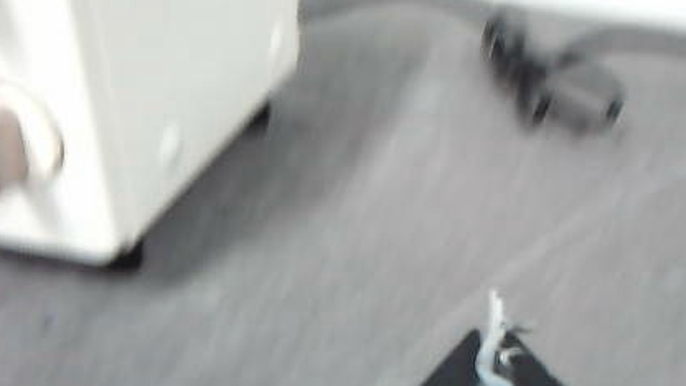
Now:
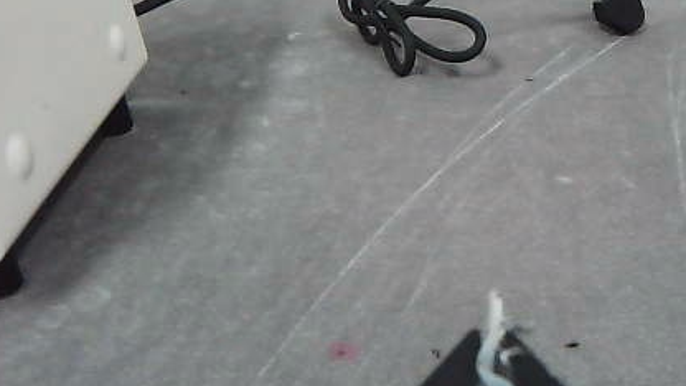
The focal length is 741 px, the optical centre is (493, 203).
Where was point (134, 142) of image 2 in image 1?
[270, 146]
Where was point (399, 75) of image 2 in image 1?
[528, 124]
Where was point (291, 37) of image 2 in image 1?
[430, 69]
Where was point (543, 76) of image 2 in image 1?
[668, 158]
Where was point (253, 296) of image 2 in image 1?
[350, 328]
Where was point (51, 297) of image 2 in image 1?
[167, 282]
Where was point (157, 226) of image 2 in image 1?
[274, 232]
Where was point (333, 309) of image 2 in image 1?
[423, 362]
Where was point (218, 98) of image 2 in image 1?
[352, 111]
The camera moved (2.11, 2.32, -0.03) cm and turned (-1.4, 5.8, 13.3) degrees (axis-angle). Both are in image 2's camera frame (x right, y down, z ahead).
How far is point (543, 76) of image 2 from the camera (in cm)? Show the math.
In image 1: (668, 158)
Lens distortion: small
Corrected for the turn = (668, 158) rotated by (1.4, -5.8, -13.3) degrees = (575, 111)
Disparity in y = 111 - 76 = 35 px
Pixels from centre = 111 - 203 = -92 px
Depth = (focal length * move down - pixels from centre * move ahead) / disparity = (741 * 2.32 - (-92) * (-0.03)) / 35 = (1719.12 - 2.76) / 35 = 1716.36 / 35 = 49.0 cm
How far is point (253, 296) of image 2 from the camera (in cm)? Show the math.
In image 1: (350, 328)
Lens distortion: small
Corrected for the turn = (350, 328) rotated by (1.4, -5.8, -13.3) degrees = (303, 351)
Disparity in y = 351 - 296 = 55 px
Pixels from centre = 351 - 203 = 148 px
Depth = (focal length * move down - pixels from centre * move ahead) / disparity = (741 * 2.32 - 148 * (-0.03)) / 55 = (1719.12 - (-4.44)) / 55 = 1723.56 / 55 = 31.3 cm
